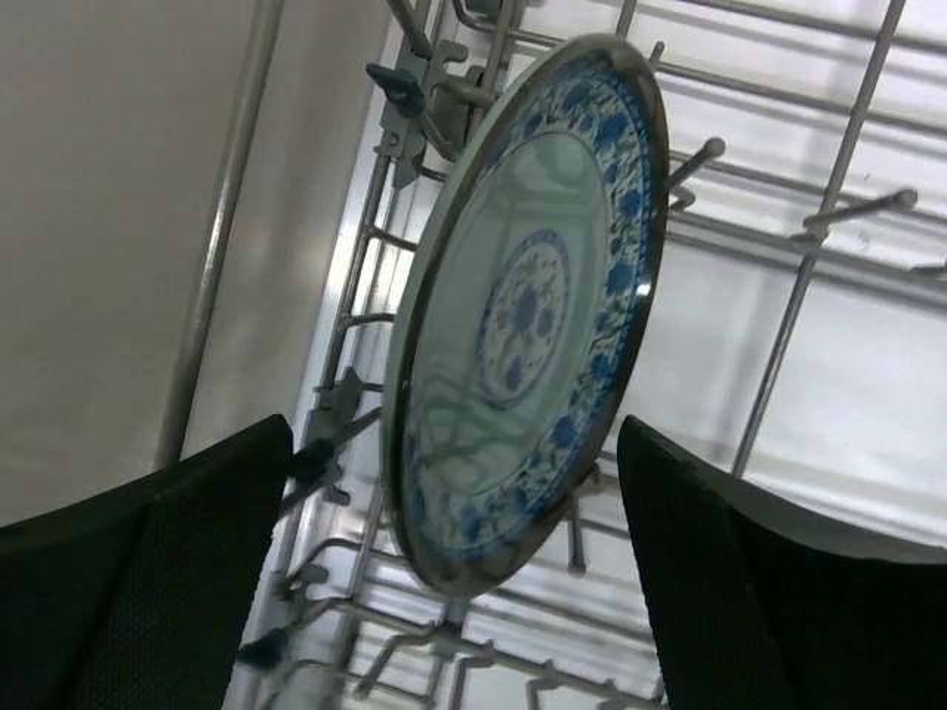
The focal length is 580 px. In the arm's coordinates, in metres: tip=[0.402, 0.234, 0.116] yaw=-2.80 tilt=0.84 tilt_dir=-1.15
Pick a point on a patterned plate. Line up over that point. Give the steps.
Patterned plate: at (518, 333)
Going straight down, the gripper lands at: (449, 425)
Error right in the image ≈ 0.017 m
Error up in the image ≈ 0.024 m
Image right, in the arm's axes = (cos(yaw), sin(yaw)) = (cos(-2.80), sin(-2.80)) = (-0.942, -0.335)
Image up, in the arm's axes = (-sin(yaw), cos(yaw)) = (0.335, -0.942)
Move = error right × image right + error up × image up = 0.017 × (-0.942, -0.335) + 0.024 × (0.335, -0.942) = (-0.008, -0.028) m
Target = tip + move = (0.402, 0.234) + (-0.008, -0.028) = (0.394, 0.206) m
Length of the move = √((-0.008)² + (-0.028)²) = 0.029 m
Lined up already (within 0.02 m)? 0.029 ≥ 0.02, so no
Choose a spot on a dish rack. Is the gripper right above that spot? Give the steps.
Dish rack: at (386, 644)
Going straight down, the gripper lands at: (449, 425)
Error right in the image ≈ -0.039 m
Error up in the image ≈ -0.112 m
Image right, in the arm's axes = (cos(yaw), sin(yaw)) = (cos(-2.80), sin(-2.80)) = (-0.942, -0.335)
Image up, in the arm's axes = (-sin(yaw), cos(yaw)) = (0.335, -0.942)
Move = error right × image right + error up × image up = -0.039 × (-0.942, -0.335) + (-0.112) × (0.335, -0.942) = (-0.001, 0.119) m
Target = tip + move = (0.402, 0.234) + (-0.001, 0.119) = (0.401, 0.353) m
Length of the move = √((-0.001)² + 0.119²) = 0.119 m
Lined up (within 0.02 m)? 0.119 ≥ 0.02, so no
